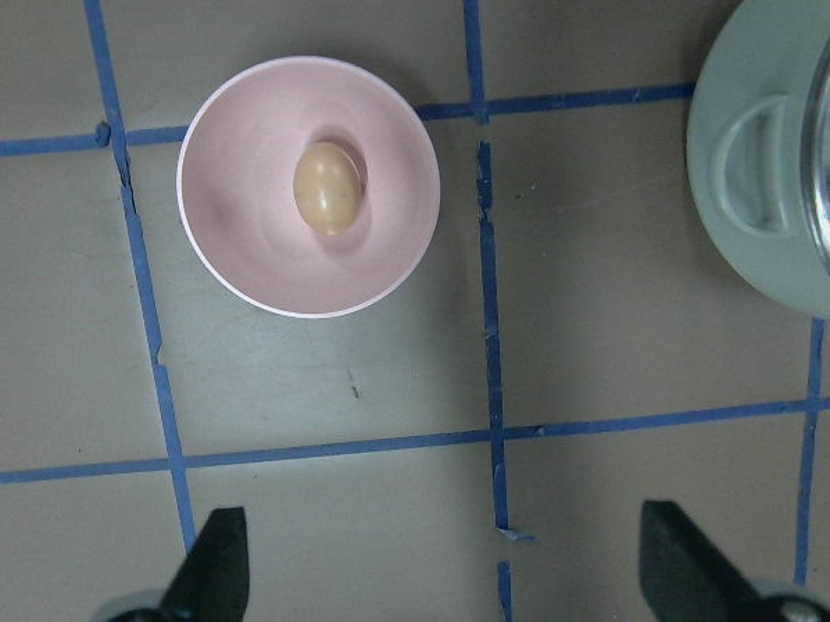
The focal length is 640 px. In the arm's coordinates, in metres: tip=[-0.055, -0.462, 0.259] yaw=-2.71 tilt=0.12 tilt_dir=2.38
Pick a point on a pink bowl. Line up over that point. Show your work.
Pink bowl: pixel (249, 136)
Where the gripper would land: (391, 280)
Offset right in the picture: about -0.088 m
Offset up in the picture: about 0.100 m
Picture right, in the arm's axes = (cos(yaw), sin(yaw)) = (cos(-2.71), sin(-2.71)) = (-0.908, -0.418)
Picture up, in the arm's axes = (-sin(yaw), cos(yaw)) = (0.418, -0.908)
Move = offset right * picture right + offset up * picture up = -0.088 * (-0.908, -0.418) + 0.100 * (0.418, -0.908) = (0.122, -0.054) m
New position = tip + move = (-0.055, -0.462) + (0.122, -0.054) = (0.067, -0.516) m
Length of the move = sqrt(0.122^2 + (-0.054)^2) = 0.133 m
Lined up already (within 0.02 m)? 0.133 >= 0.02, so no
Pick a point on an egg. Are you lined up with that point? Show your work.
Egg: pixel (325, 177)
Where the gripper would land: (391, 280)
Offset right in the picture: about -0.040 m
Offset up in the picture: about 0.075 m
Picture right, in the arm's axes = (cos(yaw), sin(yaw)) = (cos(-2.71), sin(-2.71)) = (-0.908, -0.418)
Picture up, in the arm's axes = (-sin(yaw), cos(yaw)) = (0.418, -0.908)
Move = offset right * picture right + offset up * picture up = -0.040 * (-0.908, -0.418) + 0.075 * (0.418, -0.908) = (0.068, -0.051) m
New position = tip + move = (-0.055, -0.462) + (0.068, -0.051) = (0.013, -0.513) m
Length of the move = sqrt(0.068^2 + (-0.051)^2) = 0.085 m
Lined up (within 0.02 m)? 0.085 >= 0.02, so no
